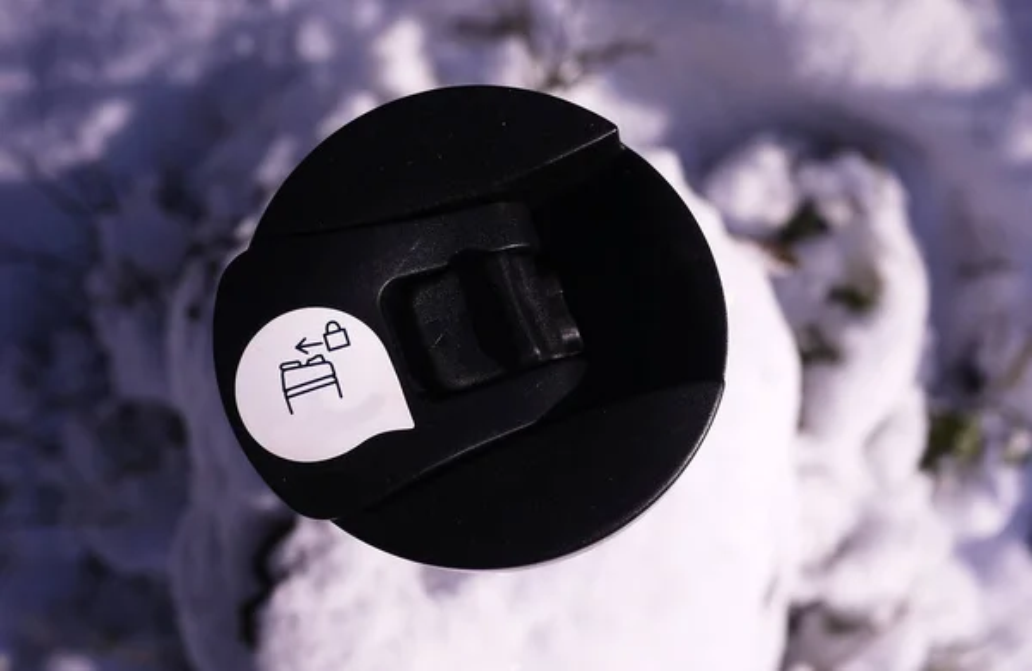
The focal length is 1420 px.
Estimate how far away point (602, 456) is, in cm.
20.9
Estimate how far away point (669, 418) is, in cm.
21.0
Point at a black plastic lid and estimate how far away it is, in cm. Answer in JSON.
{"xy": [472, 331], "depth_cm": 21.0}
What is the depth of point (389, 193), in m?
0.214
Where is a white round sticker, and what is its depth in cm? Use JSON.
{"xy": [319, 386], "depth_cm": 20.8}
